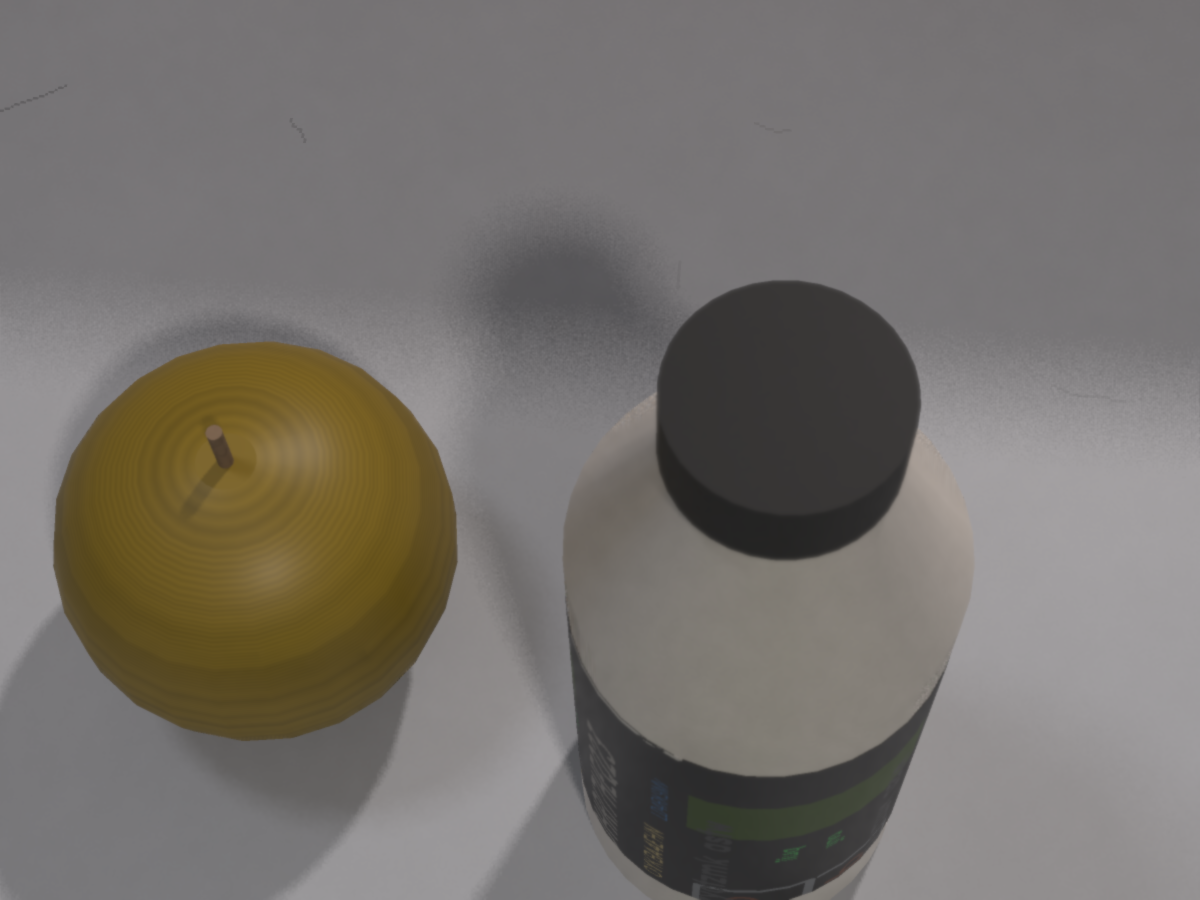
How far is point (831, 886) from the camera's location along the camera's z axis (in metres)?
0.353

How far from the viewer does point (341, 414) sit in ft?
1.115

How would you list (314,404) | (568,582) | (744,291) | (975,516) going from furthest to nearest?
(975,516)
(314,404)
(568,582)
(744,291)

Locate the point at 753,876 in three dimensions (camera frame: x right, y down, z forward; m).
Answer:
(0.024, 0.066, 0.330)

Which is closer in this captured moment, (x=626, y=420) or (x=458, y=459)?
(x=626, y=420)

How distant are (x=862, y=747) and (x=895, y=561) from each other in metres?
0.034

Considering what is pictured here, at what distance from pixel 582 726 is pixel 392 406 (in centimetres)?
6.5

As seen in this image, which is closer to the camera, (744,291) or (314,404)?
(744,291)

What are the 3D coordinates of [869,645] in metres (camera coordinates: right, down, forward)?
(0.033, 0.024, 0.263)

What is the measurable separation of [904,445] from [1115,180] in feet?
0.666

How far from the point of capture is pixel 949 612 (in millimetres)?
273

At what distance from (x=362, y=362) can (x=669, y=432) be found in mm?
177

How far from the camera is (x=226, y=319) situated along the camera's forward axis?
1.354 ft

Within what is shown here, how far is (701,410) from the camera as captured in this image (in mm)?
241

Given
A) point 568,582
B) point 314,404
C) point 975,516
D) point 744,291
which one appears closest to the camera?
point 744,291

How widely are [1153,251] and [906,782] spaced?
0.120 m

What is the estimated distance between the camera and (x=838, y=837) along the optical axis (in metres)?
0.321

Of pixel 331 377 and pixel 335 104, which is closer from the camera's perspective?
pixel 331 377

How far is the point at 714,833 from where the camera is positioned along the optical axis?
31.0 centimetres

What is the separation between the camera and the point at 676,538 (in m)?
0.257

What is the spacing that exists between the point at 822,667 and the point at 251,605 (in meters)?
0.104

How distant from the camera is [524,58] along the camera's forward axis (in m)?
0.438

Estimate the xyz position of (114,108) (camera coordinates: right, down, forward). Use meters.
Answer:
(-0.099, -0.070, 0.435)
